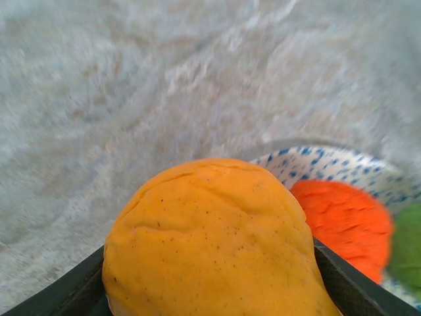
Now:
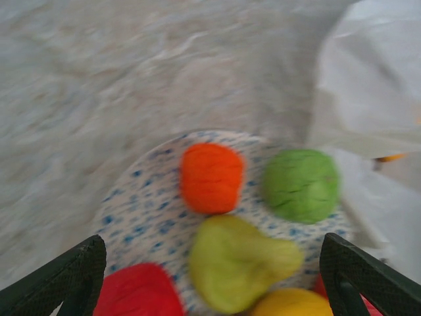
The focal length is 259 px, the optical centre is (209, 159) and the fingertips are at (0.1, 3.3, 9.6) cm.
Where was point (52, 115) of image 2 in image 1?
[103, 100]
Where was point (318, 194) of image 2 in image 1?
out of view
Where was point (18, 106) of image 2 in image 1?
[59, 84]
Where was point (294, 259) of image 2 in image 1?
out of view
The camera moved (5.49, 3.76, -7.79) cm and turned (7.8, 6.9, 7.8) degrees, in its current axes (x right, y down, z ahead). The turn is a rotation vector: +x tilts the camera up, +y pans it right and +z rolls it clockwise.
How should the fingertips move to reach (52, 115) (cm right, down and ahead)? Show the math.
Same point in image 1: (103, 100)
Lens distortion: small
With the camera's turn undone = (103, 100) rotated by (-7.8, -6.9, -7.8) degrees = (62, 151)
Parallax in y = 151 − 115 = 36 px
Pixels from centre = 151 − 159 = -8 px
Depth = (focal length × move down − pixels from centre × move ahead) / parallax = (259 × 3.76 − (-8) × (-7.79)) / 36 = (973.84 − 62.32) / 36 = 911.52 / 36 = 25.3 cm
Right of the camera ≈ -15.5 cm
Down from the camera ≈ -4.3 cm
Offset = (right, down, depth) − fingertips = (-15.5, -4.3, 25.3) − (0.1, 3.3, 9.6) = (-15.6, -7.6, 15.7) cm
If I closed now, would that point be between the fingertips? no
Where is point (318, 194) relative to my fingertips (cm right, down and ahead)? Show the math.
Same point in image 1: out of view, so can't triangulate
Estimated depth ≈ 21.0 cm
Right of the camera = (x − centre x) × depth / focal length = (318 − 209) × 21.0 / 259 = 8.8 cm
Down from the camera = (y − centre y) × depth / focal length = (194 − 159) × 21.0 / 259 = 2.8 cm
Offset = (right, down, depth) − fingertips = (8.8, 2.8, 21.0) − (0.1, 3.3, 9.6) = (8.7, -0.5, 11.4) cm
If I closed now, would that point be between the fingertips? no
